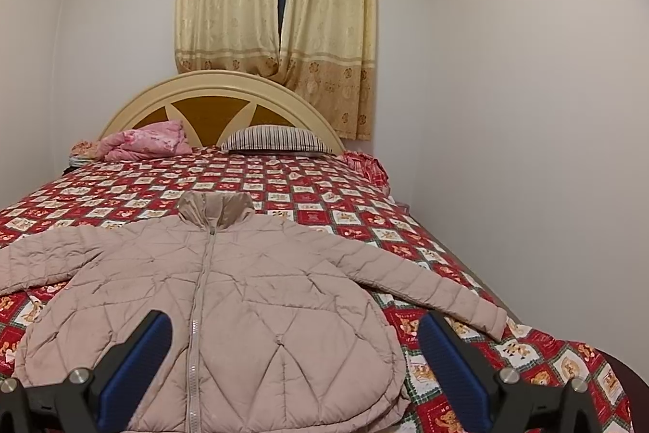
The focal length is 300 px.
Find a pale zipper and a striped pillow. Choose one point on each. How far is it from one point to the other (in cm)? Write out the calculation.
Pale zipper: at (193, 362), depth ≈ 27.8 cm
Striped pillow: at (262, 138), depth ≈ 164.7 cm
Offset in the image plane ≈ 66.2 cm
Depth offset = 164.7 - 27.8 = 136.9 cm
Straight-line distance = √(offset in the image plane² + depth offset²) = √(66.2² + 136.9²) = 152.1 cm
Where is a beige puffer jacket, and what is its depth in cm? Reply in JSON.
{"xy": [283, 351], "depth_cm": 30.5}
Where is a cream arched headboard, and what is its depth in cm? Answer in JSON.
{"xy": [217, 104], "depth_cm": 184.3}
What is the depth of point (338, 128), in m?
2.003
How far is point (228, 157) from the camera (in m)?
1.592
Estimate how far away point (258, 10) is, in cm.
161.4
